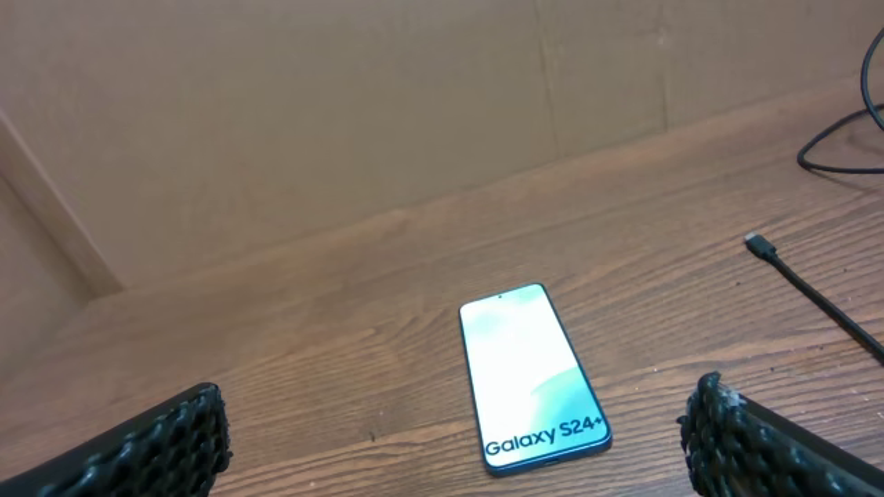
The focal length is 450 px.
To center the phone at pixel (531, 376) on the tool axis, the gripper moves 59 millimeters to the right and 136 millimeters down.
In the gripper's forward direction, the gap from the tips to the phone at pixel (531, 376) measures 161 millimeters.
